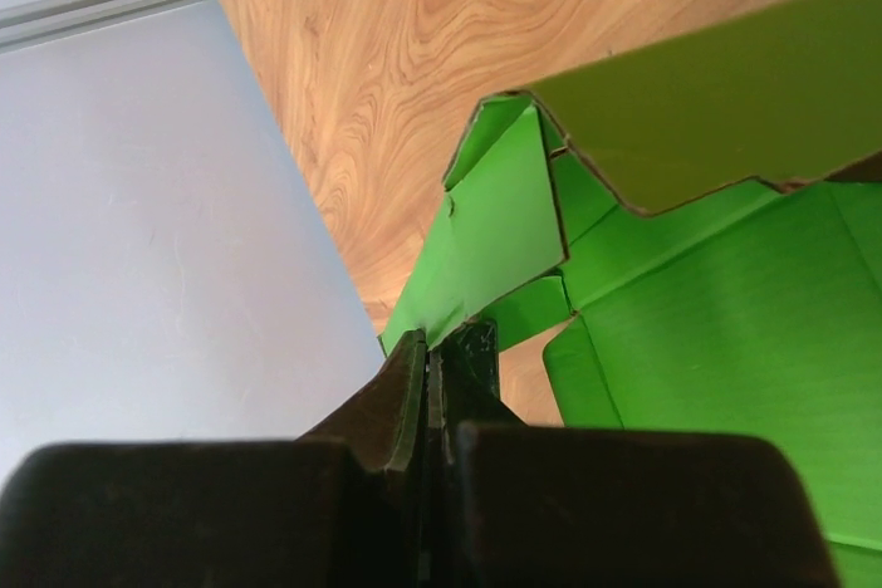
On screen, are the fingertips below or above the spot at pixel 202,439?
above
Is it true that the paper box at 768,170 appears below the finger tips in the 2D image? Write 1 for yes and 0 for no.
0
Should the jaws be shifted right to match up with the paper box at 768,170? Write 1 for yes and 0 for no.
1
